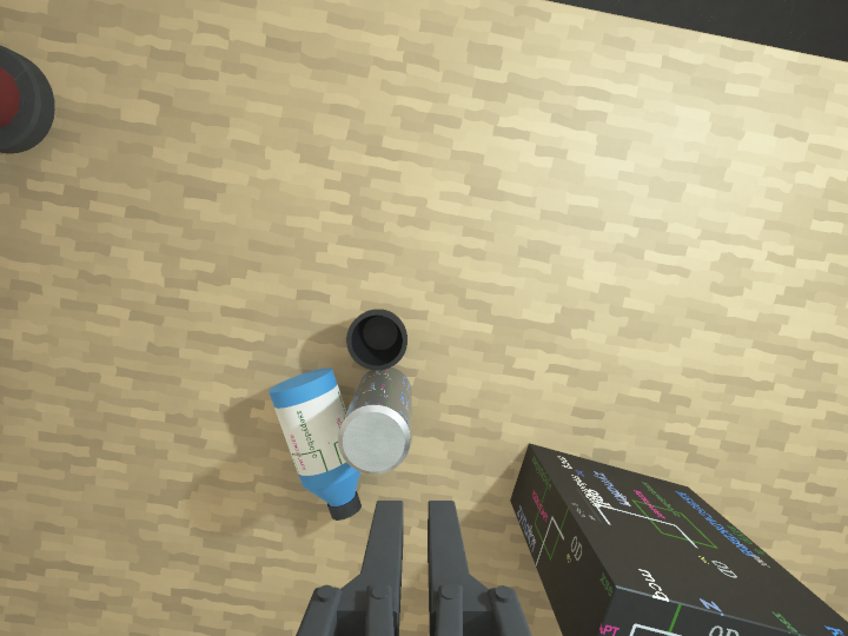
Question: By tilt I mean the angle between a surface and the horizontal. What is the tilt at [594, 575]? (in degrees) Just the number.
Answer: 90

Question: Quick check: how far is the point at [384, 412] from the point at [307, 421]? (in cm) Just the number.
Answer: 10.7

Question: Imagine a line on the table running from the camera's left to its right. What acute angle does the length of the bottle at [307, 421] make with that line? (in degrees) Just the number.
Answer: 73

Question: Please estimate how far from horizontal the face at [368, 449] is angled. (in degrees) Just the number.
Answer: 0

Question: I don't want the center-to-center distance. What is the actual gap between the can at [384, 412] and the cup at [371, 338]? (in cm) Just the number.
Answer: 0.6

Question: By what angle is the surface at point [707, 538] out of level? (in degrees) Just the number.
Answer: 90

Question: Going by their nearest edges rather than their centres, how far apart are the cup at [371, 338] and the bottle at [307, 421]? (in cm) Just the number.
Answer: 2.7

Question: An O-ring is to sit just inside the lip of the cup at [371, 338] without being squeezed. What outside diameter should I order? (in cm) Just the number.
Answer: 4.5

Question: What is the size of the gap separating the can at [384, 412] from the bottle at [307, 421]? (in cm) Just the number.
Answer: 1.0

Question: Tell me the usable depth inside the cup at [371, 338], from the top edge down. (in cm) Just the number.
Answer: 4.3

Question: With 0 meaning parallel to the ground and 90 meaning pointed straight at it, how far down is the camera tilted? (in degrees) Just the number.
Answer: 83

